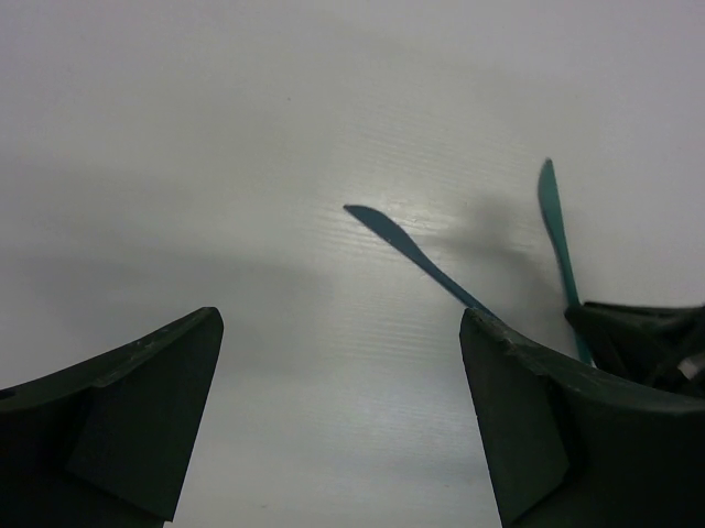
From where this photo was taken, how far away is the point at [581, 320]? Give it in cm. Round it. 30
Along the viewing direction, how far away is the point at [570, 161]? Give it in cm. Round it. 31
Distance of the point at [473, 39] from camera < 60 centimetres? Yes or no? Yes
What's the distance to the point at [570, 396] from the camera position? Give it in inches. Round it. 3
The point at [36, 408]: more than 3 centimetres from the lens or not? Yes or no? Yes
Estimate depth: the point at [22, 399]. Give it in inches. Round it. 3
